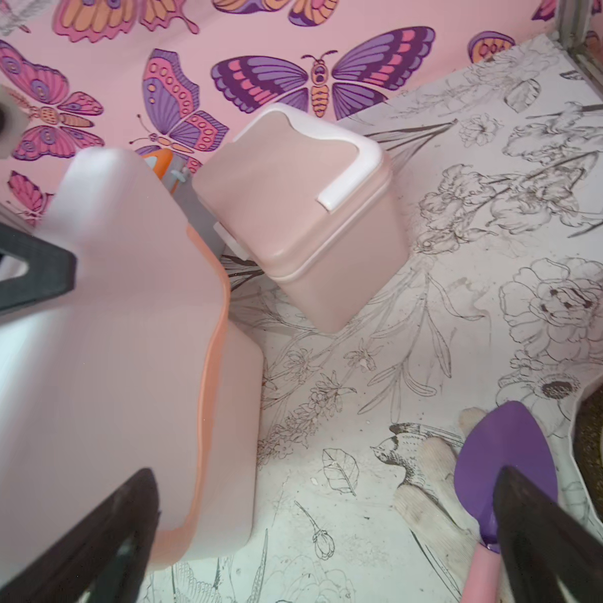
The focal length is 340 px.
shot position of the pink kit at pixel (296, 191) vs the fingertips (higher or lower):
higher
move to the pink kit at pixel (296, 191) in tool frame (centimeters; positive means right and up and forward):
-2.7, 2.6, 26.7
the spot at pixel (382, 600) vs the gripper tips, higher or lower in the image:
lower
